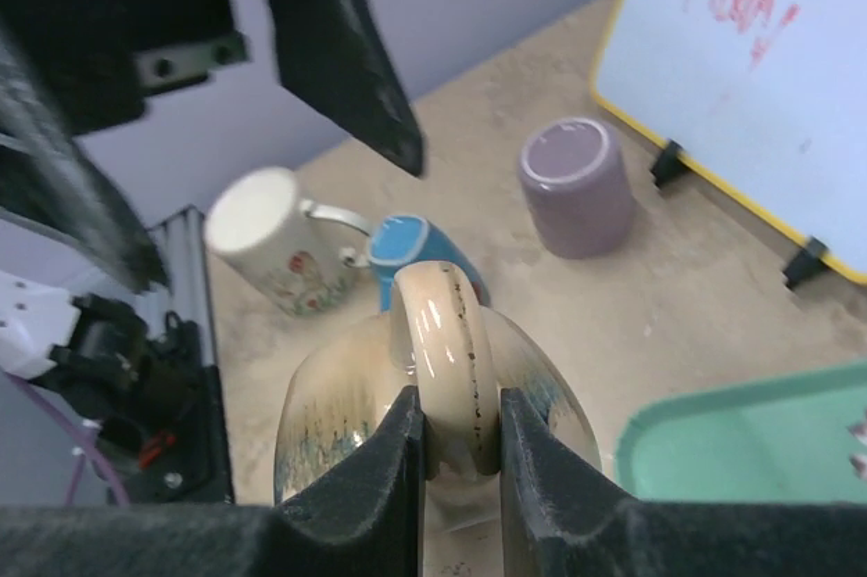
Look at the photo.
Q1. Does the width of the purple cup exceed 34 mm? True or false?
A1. True

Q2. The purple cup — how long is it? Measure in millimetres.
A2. 113 mm

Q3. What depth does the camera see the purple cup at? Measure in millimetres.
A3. 456 mm

